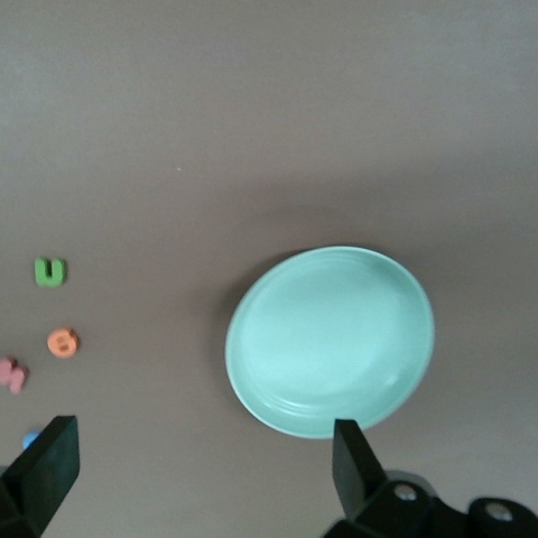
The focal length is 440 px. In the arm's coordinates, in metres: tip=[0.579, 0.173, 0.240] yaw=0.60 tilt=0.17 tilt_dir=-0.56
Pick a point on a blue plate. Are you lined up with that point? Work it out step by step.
Blue plate: at (331, 339)
Where the gripper would land: (204, 264)
Offset right in the image ≈ 0.122 m
Offset up in the image ≈ -0.080 m
Image right, in the arm's axes = (cos(yaw), sin(yaw)) = (cos(0.60), sin(0.60)) = (0.825, 0.565)
Image up, in the arm's axes = (-sin(yaw), cos(yaw)) = (-0.565, 0.825)
Move = offset right × image right + offset up × image up = 0.122 × (0.825, 0.565) + (-0.080) × (-0.565, 0.825) = (0.146, 0.003) m
Target = tip + move = (0.579, 0.173) + (0.146, 0.003) = (0.725, 0.176) m
Length of the move = √(0.146² + 0.003²) = 0.146 m
Lined up (within 0.02 m)? 0.146 ≥ 0.02, so no
